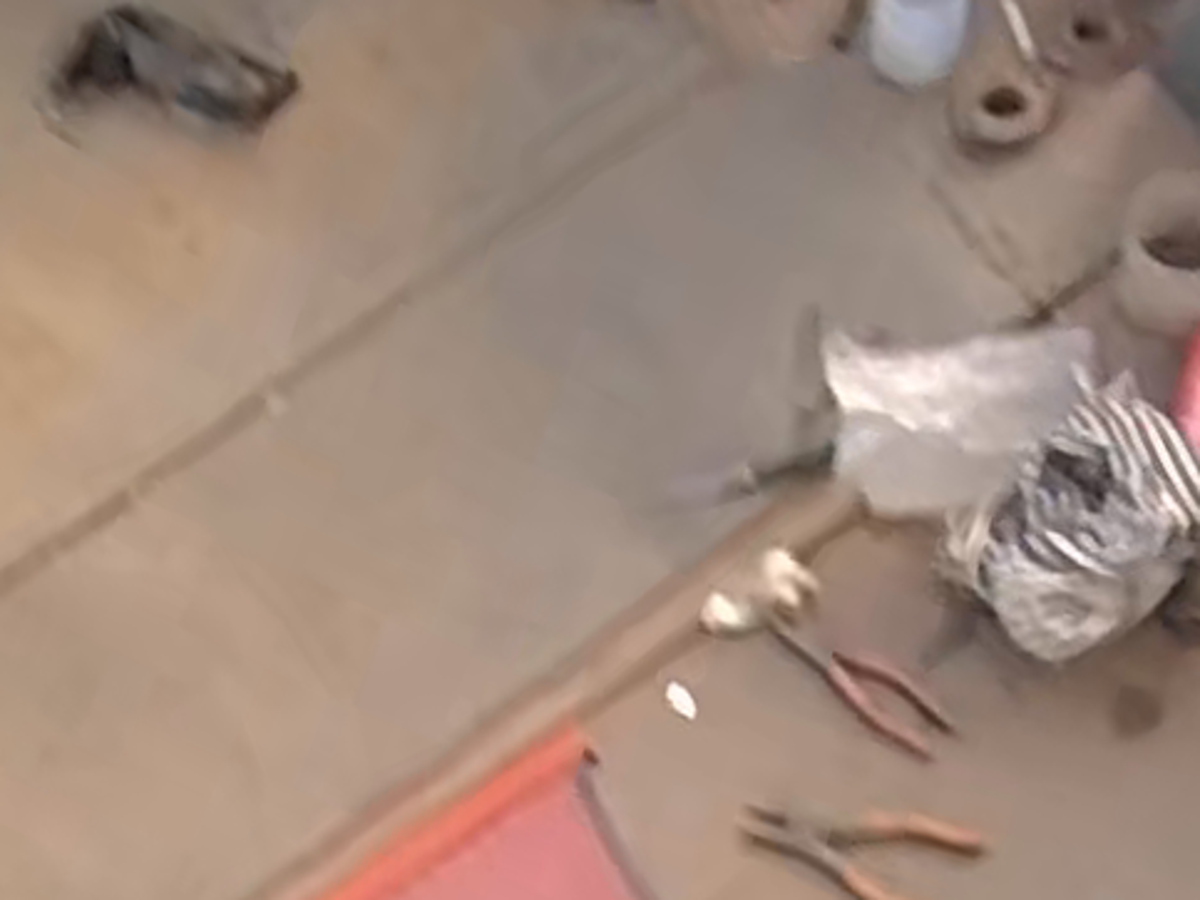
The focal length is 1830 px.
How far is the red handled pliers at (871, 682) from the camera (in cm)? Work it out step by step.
Edge pixels: (780, 621), (932, 761)
Physical size across the line of sight ~ 17.6 cm
Size in pixels = sqrt((932 - 780)**2 + (761 - 621)**2) = 207 px
Distance from the camera = focal length * physical size / size in pixels = 1830 * 17.6 / 207 = 155.6 cm
